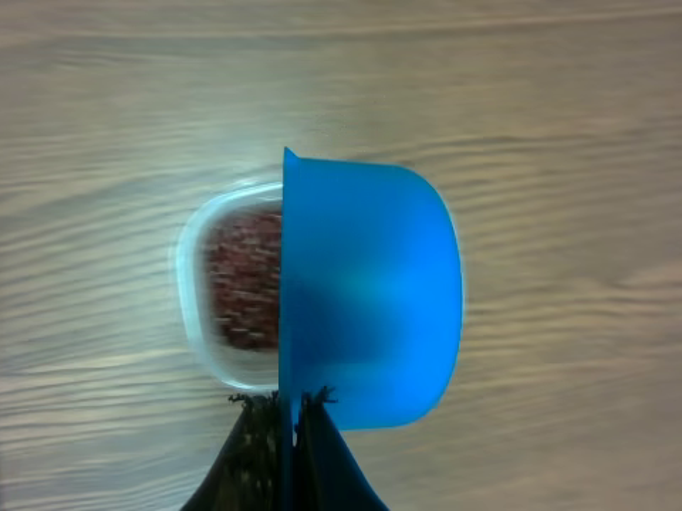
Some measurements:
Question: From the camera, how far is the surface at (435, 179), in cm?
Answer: 34.9 cm

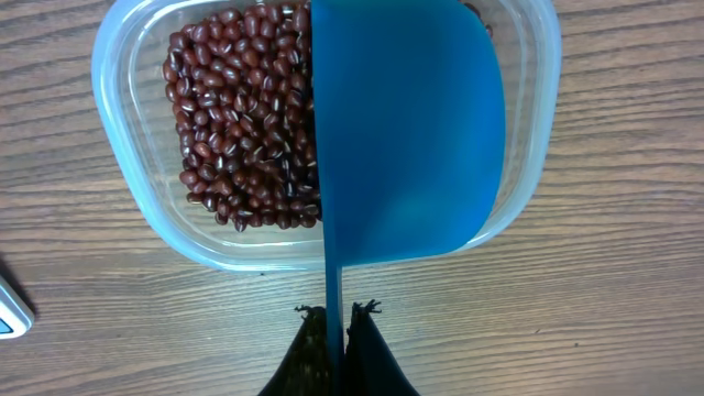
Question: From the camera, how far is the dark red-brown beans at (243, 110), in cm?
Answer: 14.6 cm

